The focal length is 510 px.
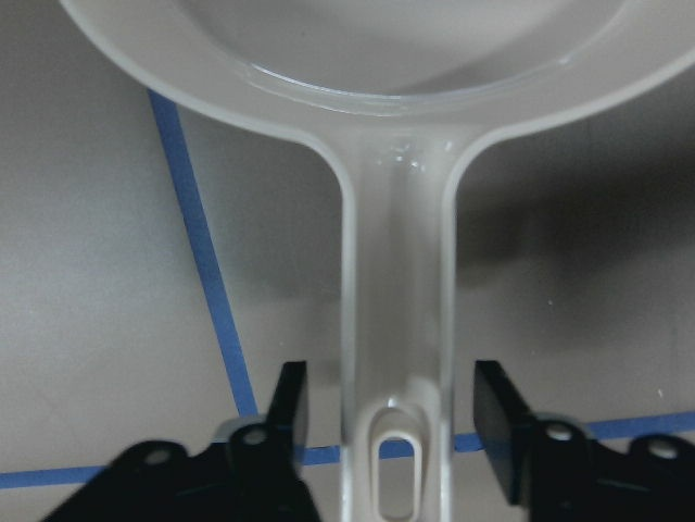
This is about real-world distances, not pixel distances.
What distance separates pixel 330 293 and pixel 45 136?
0.13m

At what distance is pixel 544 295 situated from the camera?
0.21 m

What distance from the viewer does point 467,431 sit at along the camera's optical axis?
22.8 centimetres

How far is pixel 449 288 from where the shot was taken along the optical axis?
16.8 centimetres

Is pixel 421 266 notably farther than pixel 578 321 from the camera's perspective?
No

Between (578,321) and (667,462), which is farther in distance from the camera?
(578,321)

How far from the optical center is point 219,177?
0.20m

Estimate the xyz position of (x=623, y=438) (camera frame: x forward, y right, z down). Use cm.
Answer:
(22.3, 11.8, 7.9)

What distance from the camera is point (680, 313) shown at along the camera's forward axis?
205 millimetres

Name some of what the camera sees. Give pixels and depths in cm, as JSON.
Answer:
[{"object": "dustpan handle", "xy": [396, 272], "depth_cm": 16.6}]

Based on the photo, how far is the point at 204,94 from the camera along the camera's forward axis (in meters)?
0.18

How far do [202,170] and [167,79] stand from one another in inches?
1.42

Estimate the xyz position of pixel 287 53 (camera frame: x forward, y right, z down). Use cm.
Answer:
(18.6, -2.5, -7.5)

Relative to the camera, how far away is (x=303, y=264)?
0.695ft

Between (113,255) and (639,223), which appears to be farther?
(113,255)

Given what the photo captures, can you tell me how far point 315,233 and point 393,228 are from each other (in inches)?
2.05

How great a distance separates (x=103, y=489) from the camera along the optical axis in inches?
3.53

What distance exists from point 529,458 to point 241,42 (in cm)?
16.5
